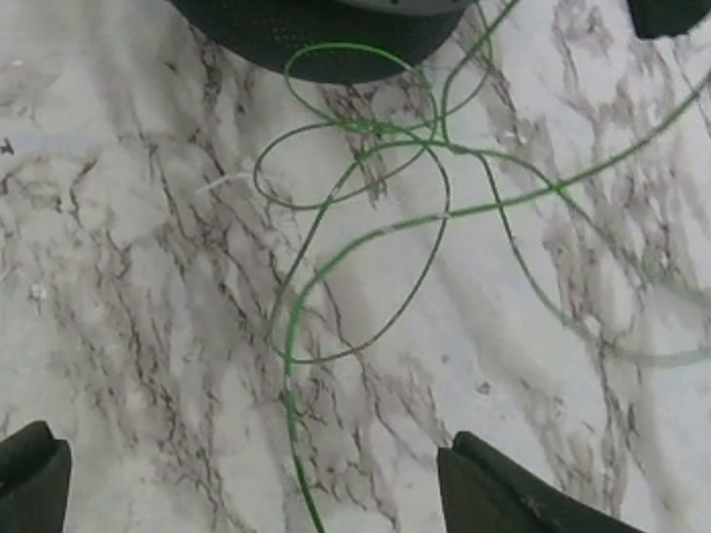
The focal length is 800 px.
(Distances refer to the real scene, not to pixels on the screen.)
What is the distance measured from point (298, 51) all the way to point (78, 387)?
19.2 cm

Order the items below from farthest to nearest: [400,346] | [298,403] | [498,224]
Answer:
[498,224] → [400,346] → [298,403]

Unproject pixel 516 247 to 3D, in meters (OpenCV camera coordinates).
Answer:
(0.083, -0.009, 0.427)

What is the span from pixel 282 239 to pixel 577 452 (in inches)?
7.34

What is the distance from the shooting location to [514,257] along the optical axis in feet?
1.391

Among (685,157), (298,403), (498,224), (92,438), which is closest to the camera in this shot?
(92,438)

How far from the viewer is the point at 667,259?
1.551ft

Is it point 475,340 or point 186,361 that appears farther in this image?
point 475,340

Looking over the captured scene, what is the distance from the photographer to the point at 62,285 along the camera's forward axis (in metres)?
0.318

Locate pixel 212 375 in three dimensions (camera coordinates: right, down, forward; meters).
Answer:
(-0.061, 0.047, 0.337)

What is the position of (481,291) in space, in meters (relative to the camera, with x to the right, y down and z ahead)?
(0.063, 0.014, 0.410)

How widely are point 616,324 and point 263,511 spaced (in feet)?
0.733

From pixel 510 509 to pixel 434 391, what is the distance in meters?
0.282

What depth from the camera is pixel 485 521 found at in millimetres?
113

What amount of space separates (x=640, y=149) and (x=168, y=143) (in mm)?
279

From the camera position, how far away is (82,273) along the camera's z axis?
12.75 inches

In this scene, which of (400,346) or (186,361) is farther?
(400,346)

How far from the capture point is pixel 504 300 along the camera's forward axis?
0.415 metres

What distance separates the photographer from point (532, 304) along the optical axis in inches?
16.61

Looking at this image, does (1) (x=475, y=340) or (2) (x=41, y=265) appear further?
(1) (x=475, y=340)

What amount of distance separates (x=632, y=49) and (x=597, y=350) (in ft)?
0.623

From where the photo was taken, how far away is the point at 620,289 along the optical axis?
0.451 metres

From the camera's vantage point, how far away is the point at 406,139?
414mm
